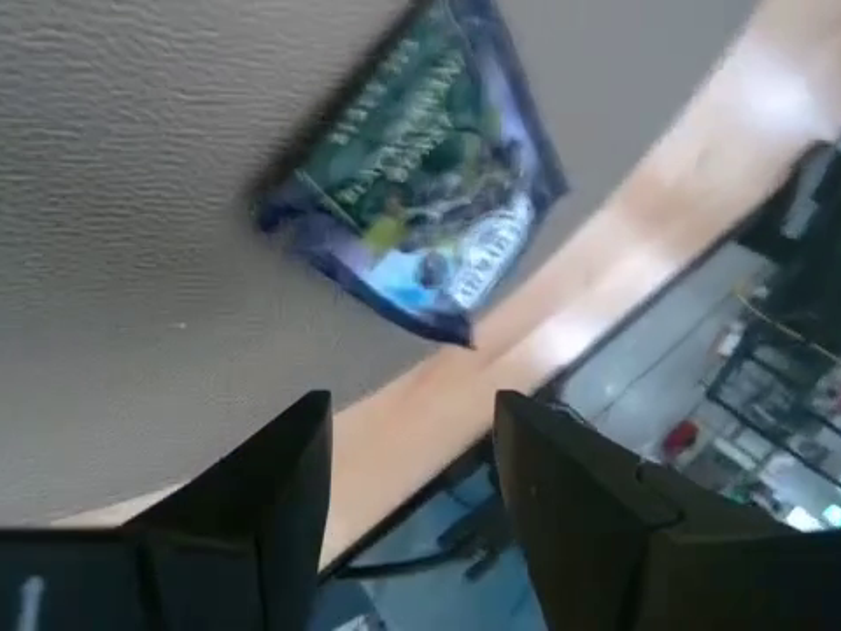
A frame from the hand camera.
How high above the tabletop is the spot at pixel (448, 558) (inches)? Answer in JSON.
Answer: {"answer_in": 1}
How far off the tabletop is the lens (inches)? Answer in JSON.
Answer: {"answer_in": 3}
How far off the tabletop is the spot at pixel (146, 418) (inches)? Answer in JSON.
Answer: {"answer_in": 0}
